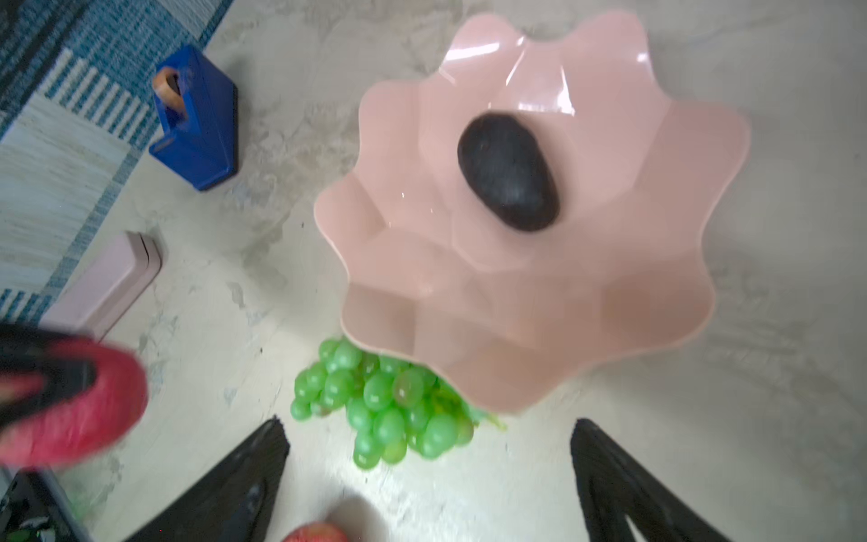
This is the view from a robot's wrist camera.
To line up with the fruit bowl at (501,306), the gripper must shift right.
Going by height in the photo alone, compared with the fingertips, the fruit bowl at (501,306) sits higher.
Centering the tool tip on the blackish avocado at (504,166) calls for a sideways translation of 5 cm right.
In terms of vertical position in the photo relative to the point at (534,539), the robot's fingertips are further up.
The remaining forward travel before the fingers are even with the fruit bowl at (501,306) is 12 cm.
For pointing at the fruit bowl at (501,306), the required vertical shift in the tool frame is down.
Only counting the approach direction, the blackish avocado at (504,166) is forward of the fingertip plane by 15 cm.
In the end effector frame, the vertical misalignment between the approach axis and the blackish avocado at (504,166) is 5 cm up.
